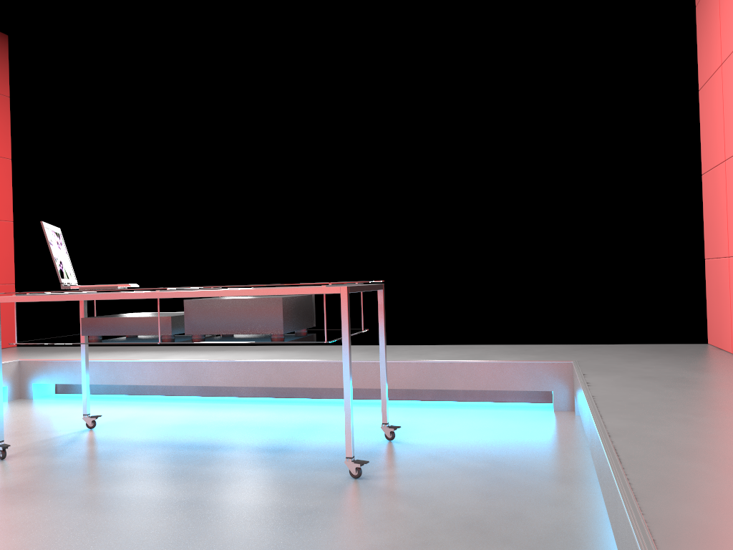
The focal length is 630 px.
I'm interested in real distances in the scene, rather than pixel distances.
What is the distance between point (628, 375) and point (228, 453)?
1.71 meters

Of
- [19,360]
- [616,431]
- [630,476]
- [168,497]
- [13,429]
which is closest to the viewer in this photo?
[630,476]

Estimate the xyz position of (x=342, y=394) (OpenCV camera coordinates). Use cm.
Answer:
(-14, 70, 372)

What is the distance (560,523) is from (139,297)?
5.52 ft

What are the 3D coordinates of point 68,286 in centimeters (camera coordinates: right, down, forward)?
(-122, 5, 259)

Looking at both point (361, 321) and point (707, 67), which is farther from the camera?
point (361, 321)

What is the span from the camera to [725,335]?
3.39 meters

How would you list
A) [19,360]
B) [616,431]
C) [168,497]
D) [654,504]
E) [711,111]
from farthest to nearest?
[19,360], [711,111], [168,497], [616,431], [654,504]

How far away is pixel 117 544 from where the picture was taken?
5.64 feet

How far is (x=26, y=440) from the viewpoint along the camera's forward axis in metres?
2.95

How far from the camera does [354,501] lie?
199cm

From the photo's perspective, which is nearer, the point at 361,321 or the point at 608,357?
the point at 608,357

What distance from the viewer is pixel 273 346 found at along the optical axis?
441cm

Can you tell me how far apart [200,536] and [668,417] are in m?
1.42

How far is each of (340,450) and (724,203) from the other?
2382mm

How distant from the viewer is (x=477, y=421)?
3.04m

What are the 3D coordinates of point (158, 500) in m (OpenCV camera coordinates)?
(-0.67, 0.73, 2.06)

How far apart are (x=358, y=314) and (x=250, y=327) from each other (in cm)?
188

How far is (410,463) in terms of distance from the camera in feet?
7.82

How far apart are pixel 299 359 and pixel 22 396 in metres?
1.90

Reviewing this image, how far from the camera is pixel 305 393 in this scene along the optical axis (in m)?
3.79

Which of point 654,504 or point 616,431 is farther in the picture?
point 616,431

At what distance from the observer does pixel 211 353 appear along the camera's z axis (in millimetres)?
4122
